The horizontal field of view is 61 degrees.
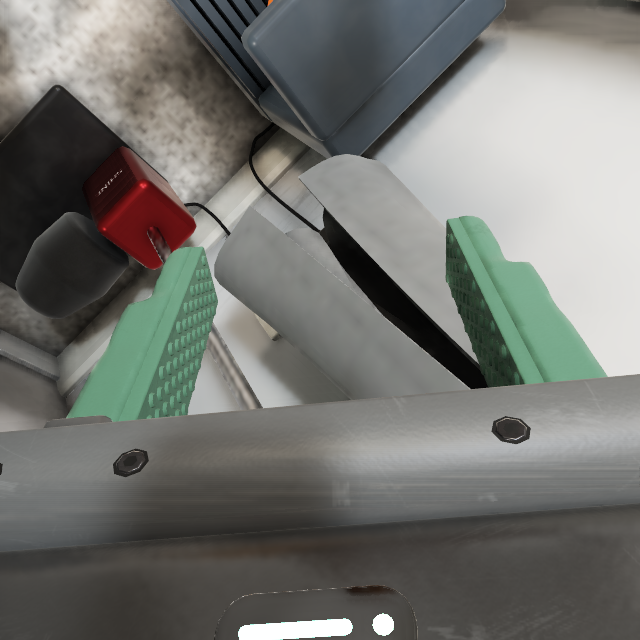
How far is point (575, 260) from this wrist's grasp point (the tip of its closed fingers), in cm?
44.4

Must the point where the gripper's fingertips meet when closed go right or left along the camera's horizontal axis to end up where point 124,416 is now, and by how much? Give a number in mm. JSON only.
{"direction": "left", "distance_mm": 38}

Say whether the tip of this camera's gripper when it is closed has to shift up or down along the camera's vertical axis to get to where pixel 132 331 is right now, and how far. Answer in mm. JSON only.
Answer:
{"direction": "down", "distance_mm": 20}

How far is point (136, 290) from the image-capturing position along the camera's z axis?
96.0 centimetres

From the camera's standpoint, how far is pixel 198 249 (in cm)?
15.7

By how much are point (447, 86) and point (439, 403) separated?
31.54 inches

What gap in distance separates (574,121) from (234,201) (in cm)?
53.1

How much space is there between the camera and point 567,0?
0.728m

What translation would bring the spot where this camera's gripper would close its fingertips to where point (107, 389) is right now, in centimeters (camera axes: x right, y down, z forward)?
(-4.4, 3.1, -5.6)

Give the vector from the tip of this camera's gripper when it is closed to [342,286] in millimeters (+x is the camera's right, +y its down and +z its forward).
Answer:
(15, -8, 245)

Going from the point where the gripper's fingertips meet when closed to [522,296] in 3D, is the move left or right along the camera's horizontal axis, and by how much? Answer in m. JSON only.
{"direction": "right", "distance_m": 0.041}

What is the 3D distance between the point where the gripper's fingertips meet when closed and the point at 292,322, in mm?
282

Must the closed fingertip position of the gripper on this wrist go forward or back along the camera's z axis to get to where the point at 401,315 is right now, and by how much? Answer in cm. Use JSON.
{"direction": "forward", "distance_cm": 29.1}

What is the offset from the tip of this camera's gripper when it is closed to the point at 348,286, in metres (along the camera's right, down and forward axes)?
(0.020, -0.009, 0.265)

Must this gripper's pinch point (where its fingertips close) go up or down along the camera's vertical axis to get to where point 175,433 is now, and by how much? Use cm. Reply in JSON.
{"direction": "down", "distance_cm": 3.3}

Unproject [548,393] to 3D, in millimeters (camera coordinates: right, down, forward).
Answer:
(31, 10, 75)

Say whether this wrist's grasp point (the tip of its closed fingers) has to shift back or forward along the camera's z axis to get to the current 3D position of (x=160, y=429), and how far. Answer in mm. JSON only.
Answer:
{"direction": "back", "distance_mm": 85}

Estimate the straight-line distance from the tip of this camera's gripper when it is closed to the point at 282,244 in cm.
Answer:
32.4

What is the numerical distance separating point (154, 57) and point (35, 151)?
0.732 ft

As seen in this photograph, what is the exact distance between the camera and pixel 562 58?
26.71 inches
